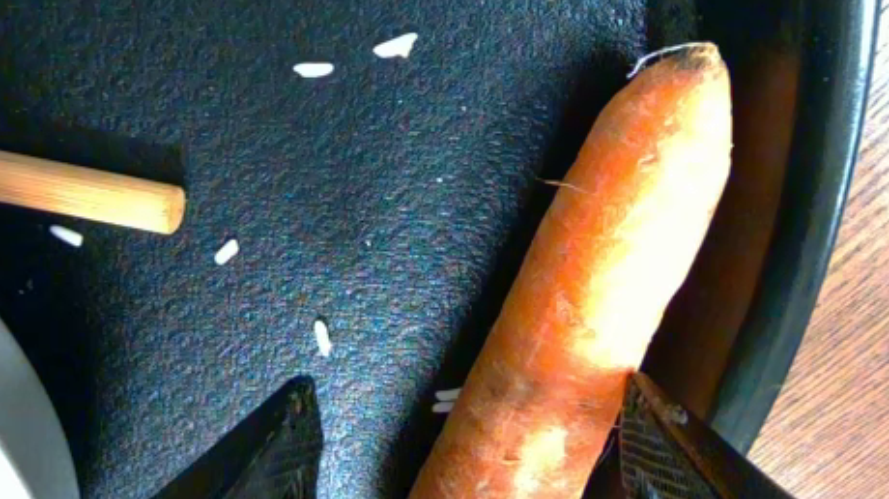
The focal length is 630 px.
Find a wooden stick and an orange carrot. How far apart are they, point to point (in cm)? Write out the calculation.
Wooden stick: at (10, 180), depth ≈ 10.1 cm
Orange carrot: at (598, 277), depth ≈ 9.0 cm
Difference across the image ≈ 9.4 cm
Depth difference = 10.1 - 9.0 = 1.1 cm
Total distance = √(difference across the image² + depth difference²) = √(9.4² + 1.1²) = 9.5 cm
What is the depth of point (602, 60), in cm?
9.7
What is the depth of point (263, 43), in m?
0.096
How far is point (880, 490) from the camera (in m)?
0.136
